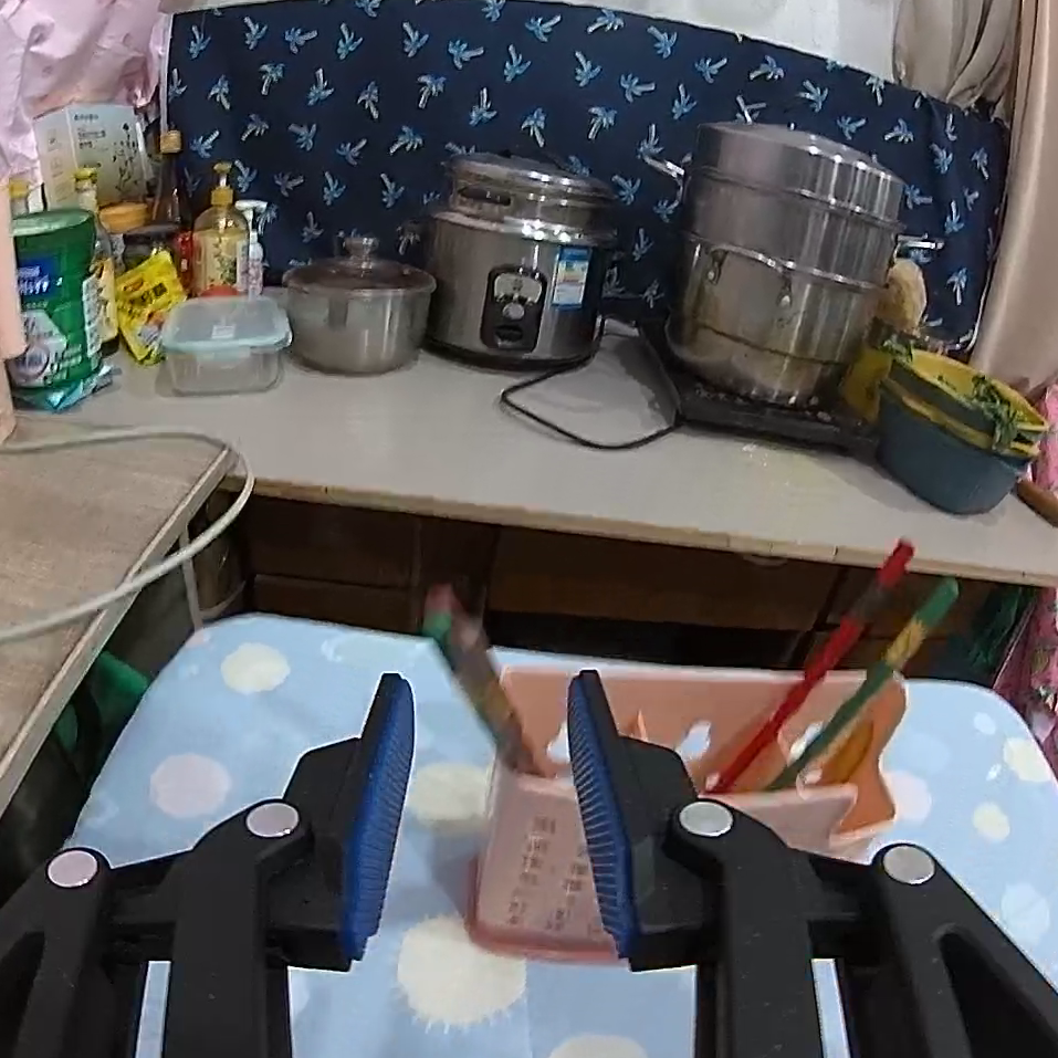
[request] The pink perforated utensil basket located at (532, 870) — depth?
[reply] 24.2 cm
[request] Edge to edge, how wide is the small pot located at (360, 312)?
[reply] 17.2 cm
